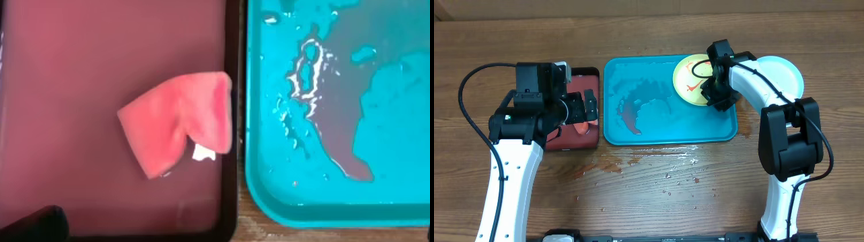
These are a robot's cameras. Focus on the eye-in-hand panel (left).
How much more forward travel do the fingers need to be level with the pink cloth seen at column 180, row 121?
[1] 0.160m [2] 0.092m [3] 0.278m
1
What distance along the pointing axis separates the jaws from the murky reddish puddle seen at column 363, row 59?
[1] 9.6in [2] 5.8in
1
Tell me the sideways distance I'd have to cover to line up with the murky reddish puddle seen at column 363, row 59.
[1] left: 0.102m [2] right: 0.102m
2
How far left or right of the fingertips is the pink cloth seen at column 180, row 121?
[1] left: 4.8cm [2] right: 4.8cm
1
